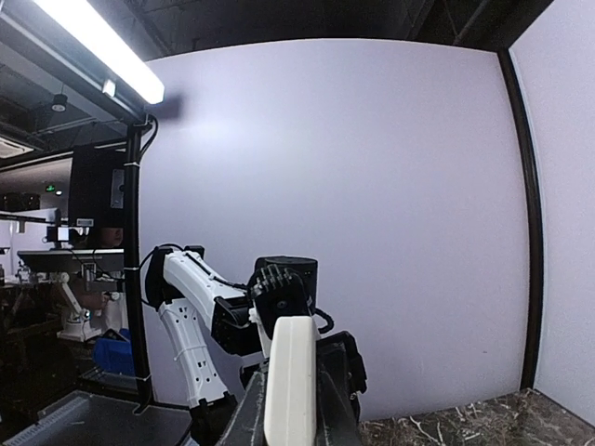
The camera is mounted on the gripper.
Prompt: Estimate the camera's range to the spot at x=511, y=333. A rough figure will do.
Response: The spot at x=511, y=333 has a depth from the camera of 653 mm.

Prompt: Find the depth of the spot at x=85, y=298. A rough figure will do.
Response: The spot at x=85, y=298 lies at roughly 1100 mm from the camera.

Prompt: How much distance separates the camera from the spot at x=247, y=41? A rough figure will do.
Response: The distance from the camera to the spot at x=247, y=41 is 3071 mm.

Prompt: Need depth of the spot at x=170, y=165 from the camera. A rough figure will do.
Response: The distance between the lens and the spot at x=170, y=165 is 714 mm.

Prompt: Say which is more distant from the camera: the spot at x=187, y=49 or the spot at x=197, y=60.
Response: Comparing the spot at x=187, y=49 with the spot at x=197, y=60, the object at greater depth is the spot at x=187, y=49.

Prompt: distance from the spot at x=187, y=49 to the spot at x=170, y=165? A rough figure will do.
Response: distance from the spot at x=187, y=49 to the spot at x=170, y=165 is roughly 3167 mm

